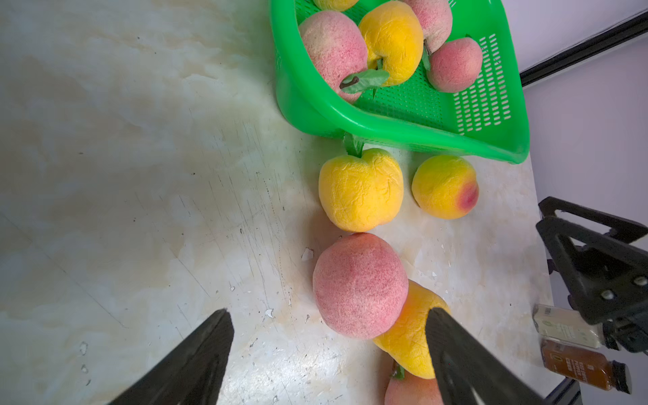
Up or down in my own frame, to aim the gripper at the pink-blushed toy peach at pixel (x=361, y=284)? down
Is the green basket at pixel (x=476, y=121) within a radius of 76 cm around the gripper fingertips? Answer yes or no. yes
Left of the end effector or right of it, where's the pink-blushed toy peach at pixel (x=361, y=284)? right
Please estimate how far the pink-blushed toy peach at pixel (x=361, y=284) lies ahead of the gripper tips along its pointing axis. 5.5 cm
